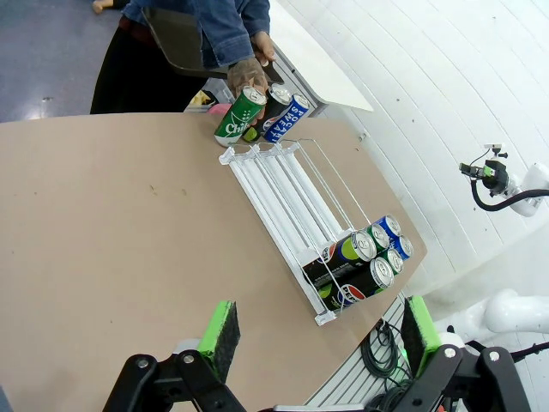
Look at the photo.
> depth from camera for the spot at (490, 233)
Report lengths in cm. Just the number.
153.3
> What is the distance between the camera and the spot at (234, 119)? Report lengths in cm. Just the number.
58.5
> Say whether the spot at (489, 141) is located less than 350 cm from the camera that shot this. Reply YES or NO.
YES
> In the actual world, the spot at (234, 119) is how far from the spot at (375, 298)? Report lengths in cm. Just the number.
51.2
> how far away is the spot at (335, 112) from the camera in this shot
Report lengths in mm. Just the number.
2119
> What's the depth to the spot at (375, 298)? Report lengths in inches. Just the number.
27.3
